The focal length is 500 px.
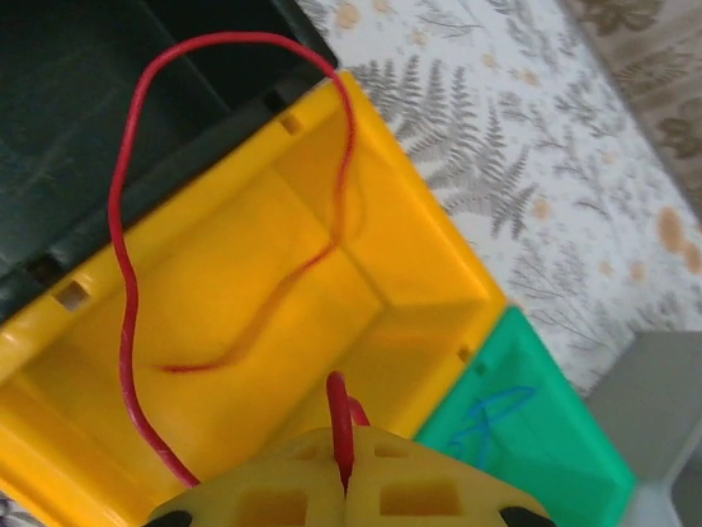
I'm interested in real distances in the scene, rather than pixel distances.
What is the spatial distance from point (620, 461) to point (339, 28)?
0.271 m

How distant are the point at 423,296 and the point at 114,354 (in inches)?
5.54

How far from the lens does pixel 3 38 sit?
0.639 ft

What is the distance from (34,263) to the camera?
5.09 inches

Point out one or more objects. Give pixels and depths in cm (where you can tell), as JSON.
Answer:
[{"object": "yellow bin", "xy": [310, 290], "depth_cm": 25.2}, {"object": "black bin", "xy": [43, 112], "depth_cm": 20.0}, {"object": "thin red cable", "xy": [127, 280]}, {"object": "green bin", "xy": [537, 456], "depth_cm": 27.7}, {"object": "blue cable", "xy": [486, 420]}]

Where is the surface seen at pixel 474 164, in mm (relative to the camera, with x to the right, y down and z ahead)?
(80, -64, 324)

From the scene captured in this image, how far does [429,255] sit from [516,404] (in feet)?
0.322

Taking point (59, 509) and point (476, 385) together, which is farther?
point (476, 385)

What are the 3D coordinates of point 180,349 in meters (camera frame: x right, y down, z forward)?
(-0.075, 0.038, 0.216)

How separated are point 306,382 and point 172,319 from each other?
73 millimetres

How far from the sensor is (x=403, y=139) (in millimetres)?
297

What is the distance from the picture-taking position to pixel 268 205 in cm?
24.4

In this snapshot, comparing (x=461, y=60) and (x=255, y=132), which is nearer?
(x=255, y=132)

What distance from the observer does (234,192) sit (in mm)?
160

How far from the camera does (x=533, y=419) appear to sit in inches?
9.92

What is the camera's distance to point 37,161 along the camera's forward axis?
0.197 metres

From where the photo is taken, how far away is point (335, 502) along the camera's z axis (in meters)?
0.066

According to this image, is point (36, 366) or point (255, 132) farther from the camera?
point (36, 366)
